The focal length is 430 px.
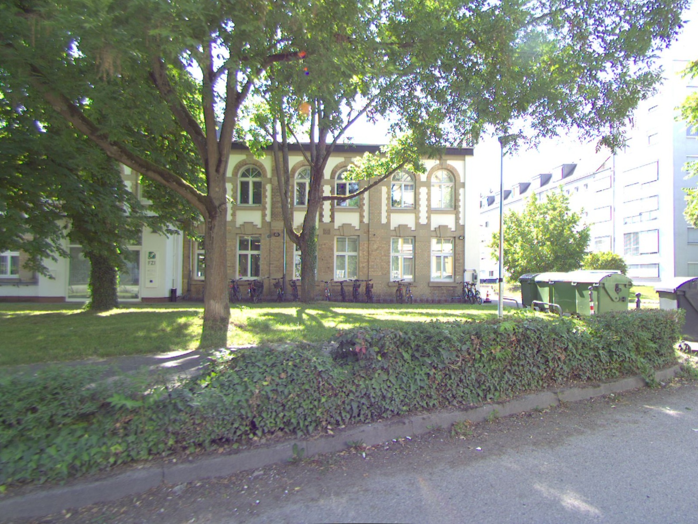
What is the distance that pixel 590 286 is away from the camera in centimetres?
1174

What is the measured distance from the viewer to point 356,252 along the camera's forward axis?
22.4 m

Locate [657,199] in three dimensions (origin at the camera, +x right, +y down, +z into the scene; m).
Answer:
(28.49, -5.50, 38.61)

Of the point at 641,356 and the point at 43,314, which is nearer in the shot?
the point at 641,356

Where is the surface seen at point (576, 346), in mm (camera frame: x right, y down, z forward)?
(2782, 992, 5145)

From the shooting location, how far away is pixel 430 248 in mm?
22882

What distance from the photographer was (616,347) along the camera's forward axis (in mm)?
5353

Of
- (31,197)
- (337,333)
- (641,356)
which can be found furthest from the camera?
(31,197)

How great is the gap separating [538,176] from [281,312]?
189 feet

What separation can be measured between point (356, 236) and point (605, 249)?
2989 cm

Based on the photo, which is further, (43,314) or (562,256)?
(562,256)

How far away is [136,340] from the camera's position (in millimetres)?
7304

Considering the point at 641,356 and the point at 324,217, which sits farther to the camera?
the point at 324,217

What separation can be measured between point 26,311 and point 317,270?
12.0 metres

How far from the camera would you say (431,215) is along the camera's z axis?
2229 cm

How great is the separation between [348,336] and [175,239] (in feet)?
51.9

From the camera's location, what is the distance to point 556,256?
34524mm

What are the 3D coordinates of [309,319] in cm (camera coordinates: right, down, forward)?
(-99, 138, 1081)

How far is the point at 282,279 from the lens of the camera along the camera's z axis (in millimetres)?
21808

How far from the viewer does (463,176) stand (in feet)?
72.9

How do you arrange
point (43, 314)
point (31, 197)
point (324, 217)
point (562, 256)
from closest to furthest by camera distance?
1. point (31, 197)
2. point (43, 314)
3. point (324, 217)
4. point (562, 256)

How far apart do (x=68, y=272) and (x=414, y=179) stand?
17793mm

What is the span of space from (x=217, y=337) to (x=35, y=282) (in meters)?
16.8
